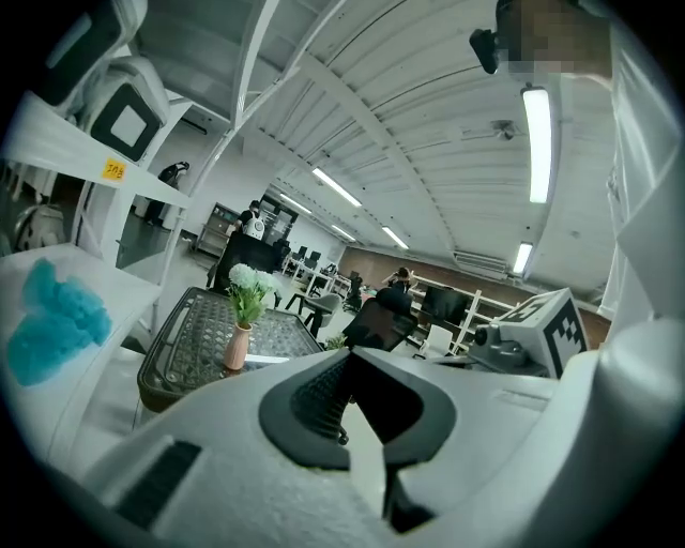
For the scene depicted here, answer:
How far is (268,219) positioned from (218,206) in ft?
5.129

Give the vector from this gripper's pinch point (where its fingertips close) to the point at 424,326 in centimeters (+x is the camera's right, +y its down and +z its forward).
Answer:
(205.3, 138.4, 374.8)

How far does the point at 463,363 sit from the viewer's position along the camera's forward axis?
0.125 metres

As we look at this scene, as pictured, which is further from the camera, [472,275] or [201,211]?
[472,275]

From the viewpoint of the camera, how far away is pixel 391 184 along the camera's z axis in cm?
267.7

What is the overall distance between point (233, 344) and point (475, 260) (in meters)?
4.862

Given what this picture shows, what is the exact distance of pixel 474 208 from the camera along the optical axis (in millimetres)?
2138

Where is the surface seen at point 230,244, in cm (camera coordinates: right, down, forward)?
(-98.4, -23.7, 120.4)

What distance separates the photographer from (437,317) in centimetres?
368.6

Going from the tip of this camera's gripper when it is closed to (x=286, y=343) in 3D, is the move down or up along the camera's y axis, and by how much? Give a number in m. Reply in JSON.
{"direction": "down", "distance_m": 0.253}

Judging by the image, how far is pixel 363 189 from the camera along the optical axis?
3.267 metres

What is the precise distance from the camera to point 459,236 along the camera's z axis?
3.164 meters

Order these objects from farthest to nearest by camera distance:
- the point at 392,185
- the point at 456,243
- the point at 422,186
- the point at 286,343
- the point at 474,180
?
the point at 456,243 > the point at 392,185 > the point at 422,186 > the point at 474,180 > the point at 286,343

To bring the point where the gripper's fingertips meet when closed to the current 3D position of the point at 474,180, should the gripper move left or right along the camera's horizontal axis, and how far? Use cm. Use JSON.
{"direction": "right", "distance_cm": 173.8}

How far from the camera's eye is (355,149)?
2190mm

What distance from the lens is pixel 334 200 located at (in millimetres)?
4313

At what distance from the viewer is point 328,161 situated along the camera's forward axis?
274.9cm

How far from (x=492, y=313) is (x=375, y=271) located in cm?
361.5

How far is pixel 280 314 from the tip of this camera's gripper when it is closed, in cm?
90.8

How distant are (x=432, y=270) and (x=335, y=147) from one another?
431.4cm

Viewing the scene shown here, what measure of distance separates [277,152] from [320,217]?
2323 millimetres

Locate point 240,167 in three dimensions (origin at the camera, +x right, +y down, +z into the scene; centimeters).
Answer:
(-263.1, -262.5, 319.7)

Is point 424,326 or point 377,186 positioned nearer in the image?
point 377,186

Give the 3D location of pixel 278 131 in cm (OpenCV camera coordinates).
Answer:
(-123.0, -260.9, 228.6)

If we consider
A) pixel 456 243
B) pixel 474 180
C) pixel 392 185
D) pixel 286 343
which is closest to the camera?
pixel 286 343

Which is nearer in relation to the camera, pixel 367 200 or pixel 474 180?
pixel 474 180

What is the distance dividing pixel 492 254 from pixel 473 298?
1174mm
